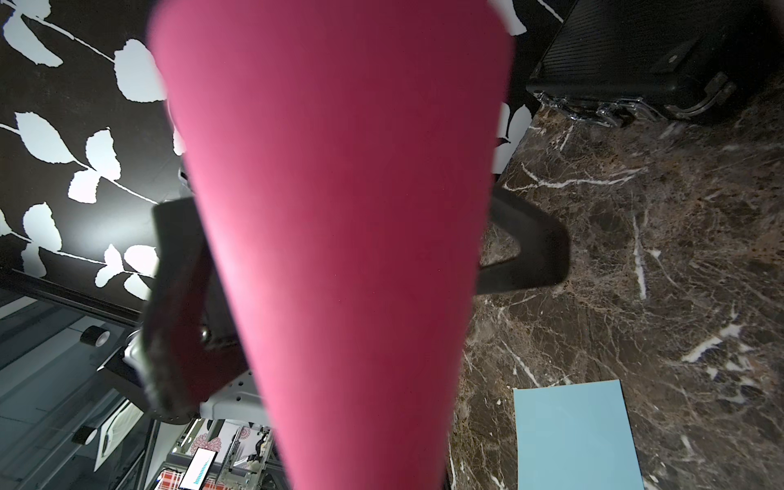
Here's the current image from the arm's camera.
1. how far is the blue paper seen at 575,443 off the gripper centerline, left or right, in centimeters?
Just about 17.1 cm to the right.
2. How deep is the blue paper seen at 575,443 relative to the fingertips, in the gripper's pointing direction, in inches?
Around 3.6 in to go.
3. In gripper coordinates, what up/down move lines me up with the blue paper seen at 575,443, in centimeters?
Move 17.0 cm down.
